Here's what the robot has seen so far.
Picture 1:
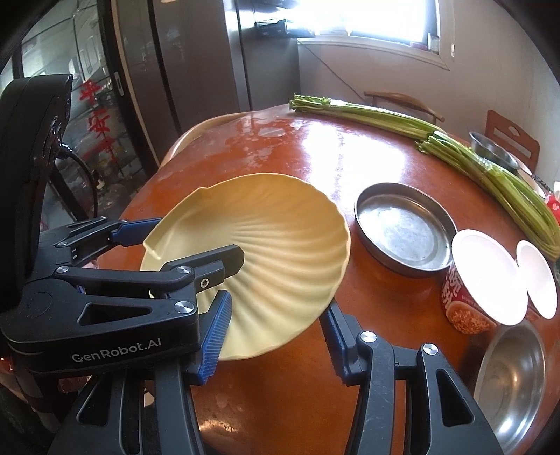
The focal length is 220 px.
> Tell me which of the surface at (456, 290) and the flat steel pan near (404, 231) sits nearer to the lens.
the surface at (456, 290)
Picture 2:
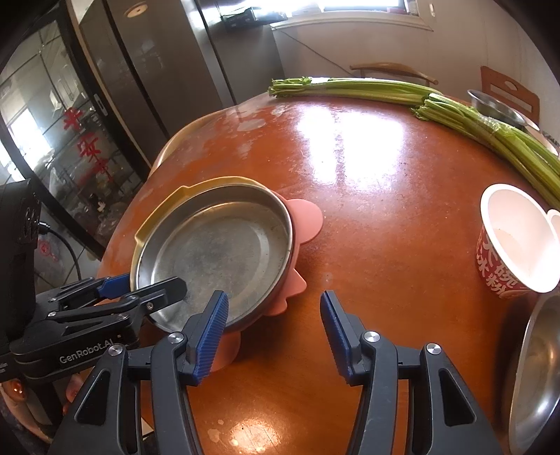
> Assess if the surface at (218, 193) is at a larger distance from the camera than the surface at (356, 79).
nope
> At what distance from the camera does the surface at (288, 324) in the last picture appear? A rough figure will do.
153 millimeters
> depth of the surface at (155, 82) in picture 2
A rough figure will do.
708 millimeters
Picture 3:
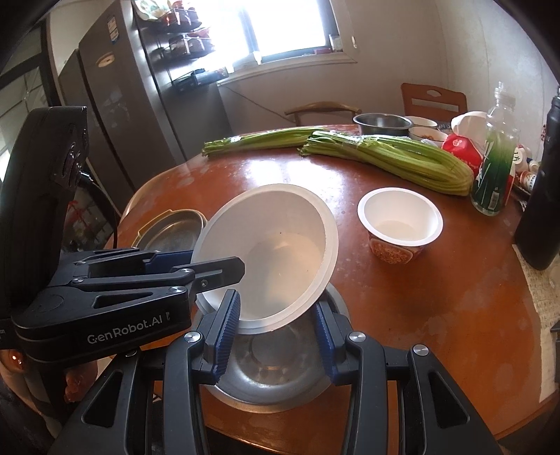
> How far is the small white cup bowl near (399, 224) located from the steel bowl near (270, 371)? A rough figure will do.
250 millimeters
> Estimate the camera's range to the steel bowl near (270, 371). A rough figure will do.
182 millimeters
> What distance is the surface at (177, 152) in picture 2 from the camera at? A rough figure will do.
401 millimeters
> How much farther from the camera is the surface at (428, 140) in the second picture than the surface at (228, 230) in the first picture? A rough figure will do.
75 millimeters
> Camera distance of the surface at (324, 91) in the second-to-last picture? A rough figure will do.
401 millimeters
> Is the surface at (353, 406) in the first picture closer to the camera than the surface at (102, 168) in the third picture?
yep
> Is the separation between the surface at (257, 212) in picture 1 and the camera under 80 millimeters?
nope
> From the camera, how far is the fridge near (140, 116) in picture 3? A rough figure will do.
769 millimeters
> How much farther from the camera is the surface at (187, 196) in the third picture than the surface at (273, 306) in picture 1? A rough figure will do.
376 millimeters
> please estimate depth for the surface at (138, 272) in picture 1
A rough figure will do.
78 millimeters
